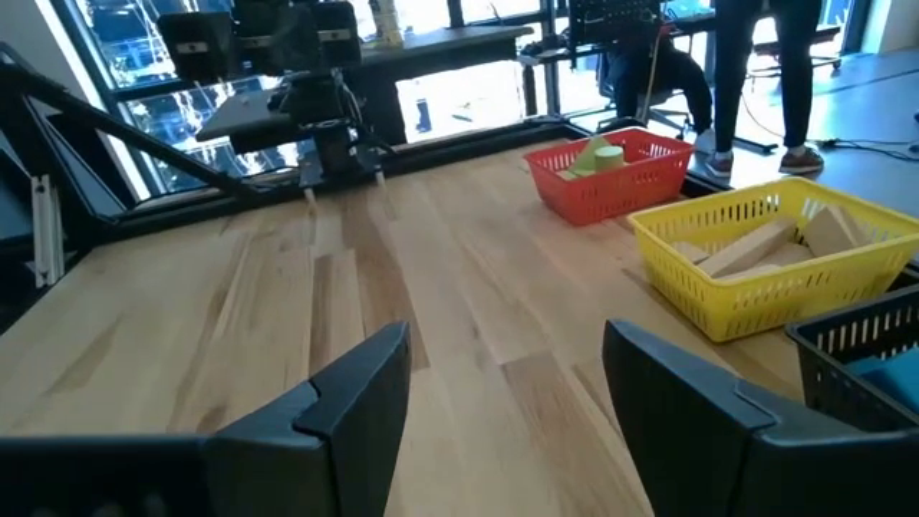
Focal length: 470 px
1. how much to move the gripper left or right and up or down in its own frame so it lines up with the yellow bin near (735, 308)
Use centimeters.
To line the gripper up with the yellow bin near (735, 308) in its own frame, it should move 15.9 cm to the right and 7.4 cm down.
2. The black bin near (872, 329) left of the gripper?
no
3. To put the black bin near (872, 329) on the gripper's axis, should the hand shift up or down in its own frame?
In the gripper frame, the vertical direction toward the black bin near (872, 329) is down.
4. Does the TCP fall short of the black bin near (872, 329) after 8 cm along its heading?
yes
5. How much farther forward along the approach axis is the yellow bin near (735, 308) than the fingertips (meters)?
The fingertips would draw even with the yellow bin near (735, 308) after a forward move of 0.165 m.
